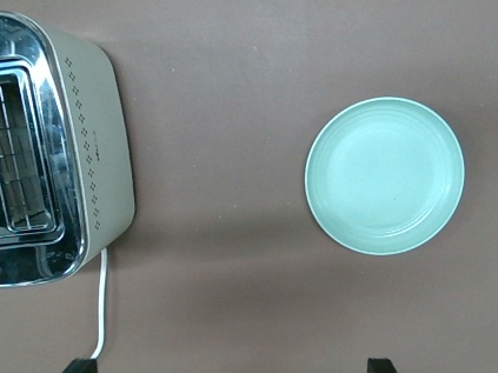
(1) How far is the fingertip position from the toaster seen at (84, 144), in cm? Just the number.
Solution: 33
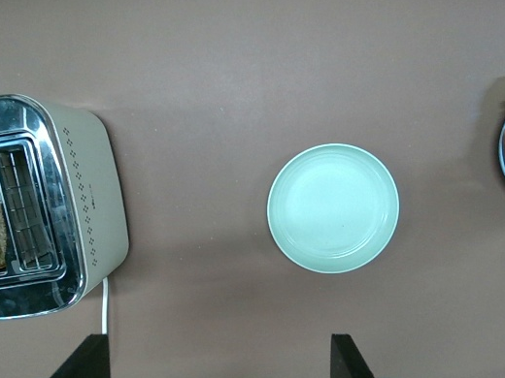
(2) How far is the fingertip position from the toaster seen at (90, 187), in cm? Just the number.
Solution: 36
